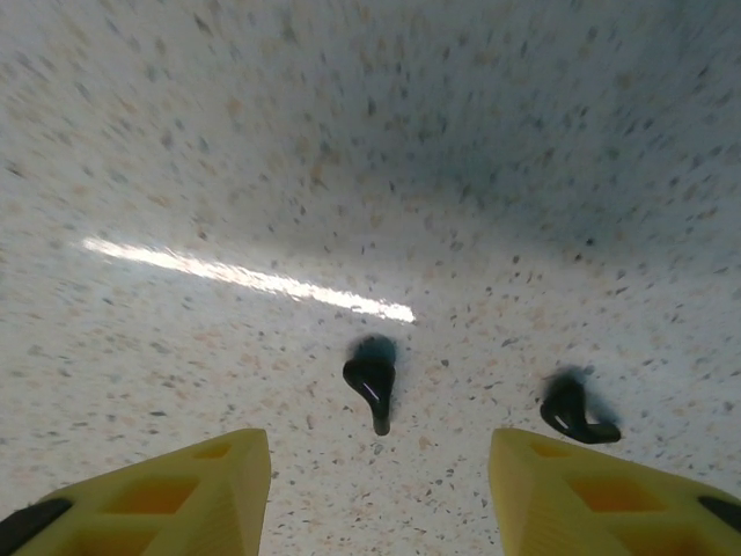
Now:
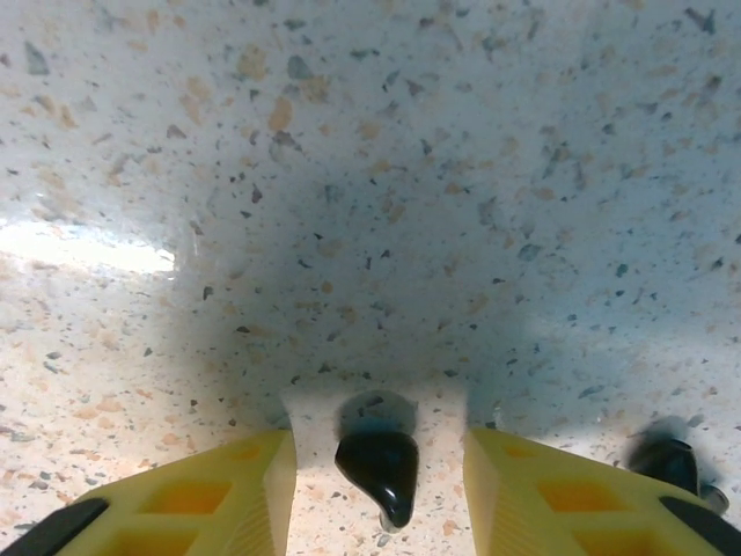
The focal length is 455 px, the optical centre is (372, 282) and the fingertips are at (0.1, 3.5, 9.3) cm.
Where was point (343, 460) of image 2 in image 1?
[349, 381]
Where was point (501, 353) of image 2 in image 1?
[446, 311]
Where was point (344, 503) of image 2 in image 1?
[351, 415]
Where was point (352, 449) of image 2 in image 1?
[353, 373]
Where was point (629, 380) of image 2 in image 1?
[535, 335]
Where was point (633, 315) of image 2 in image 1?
[529, 289]
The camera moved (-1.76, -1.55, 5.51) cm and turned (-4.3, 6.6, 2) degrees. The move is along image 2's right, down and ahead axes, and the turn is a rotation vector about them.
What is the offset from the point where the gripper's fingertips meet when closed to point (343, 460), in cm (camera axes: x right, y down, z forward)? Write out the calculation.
Match in image 1: (349, 381)
Lens distortion: small
With the camera's turn undone = (349, 381) rotated by (4.3, -6.6, -2) degrees = (299, 348)
Disparity in y = 348 - 460 = -112 px
Pixels from centre = 348 - 282 = 66 px
Depth = (focal length * move down - pixels from centre * move ahead) / disparity = (455 * (-1.55) - 66 * 5.51) / (-112) = (-705.25 - 363.66) / (-112) = -1068.91 / (-112) = 9.5 cm
Right of the camera = (x - centre x) * depth / focal length = (343 - 372) * 9.5 / 455 = -0.6 cm
Down from the camera = (y - centre y) * depth / focal length = (460 - 282) * 9.5 / 455 = 3.7 cm
From the fingertips = (right, down, depth) - fingertips = (-0.6, 3.7, 9.5) - (0.1, 3.5, 9.3) = (-0.7, 0.2, 0.2) cm
If I closed now, would that point be between the fingertips? yes
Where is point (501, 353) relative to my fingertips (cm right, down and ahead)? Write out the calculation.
Match in image 1: (446, 311)
Lens distortion: small
With the camera's turn undone = (446, 311) rotated by (4.3, -6.6, -2) degrees = (393, 275)
Disparity in x = 393 - 501 = -108 px
Pixels from centre = 393 - 372 = 21 px
Depth = (focal length * move right - pixels from centre * move ahead) / disparity = (455 * (-1.76) - 21 * 5.51) / (-108) = (-800.8 - 115.71) / (-108) = -916.51 / (-108) = 8.5 cm
Right of the camera = (x - centre x) * depth / focal length = (501 - 372) * 8.5 / 455 = 2.4 cm
Down from the camera = (y - centre y) * depth / focal length = (353 - 282) * 8.5 / 455 = 1.3 cm
From the fingertips = (right, down, depth) - fingertips = (2.4, 1.3, 8.5) - (0.1, 3.5, 9.3) = (2.3, -2.2, -0.8) cm
If I closed now, would that point be between the fingertips? no
